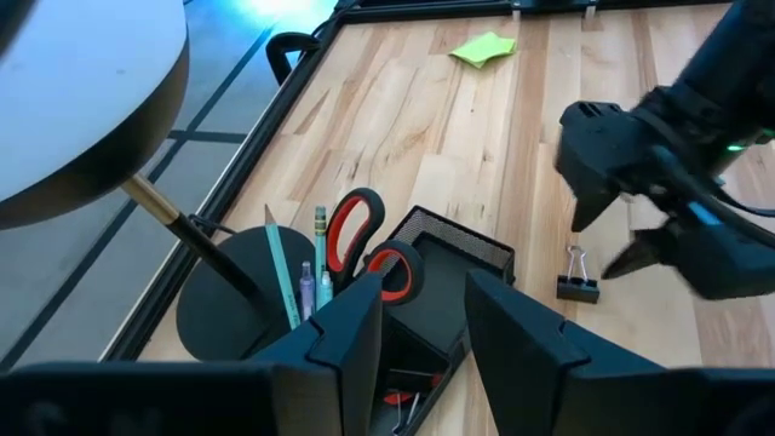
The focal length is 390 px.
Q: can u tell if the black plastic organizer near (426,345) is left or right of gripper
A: Relative to the gripper, the black plastic organizer is on the right.
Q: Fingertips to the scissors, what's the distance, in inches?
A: The scissors lie roughly 4.3 inches from the fingertips.
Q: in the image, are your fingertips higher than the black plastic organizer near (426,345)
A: Yes.
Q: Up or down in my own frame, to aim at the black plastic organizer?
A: In the gripper's camera frame, the direction toward the black plastic organizer is down.
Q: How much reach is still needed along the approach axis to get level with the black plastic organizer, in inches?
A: For the fingertips to be even with the black plastic organizer, the arm must advance 7.1 inches.
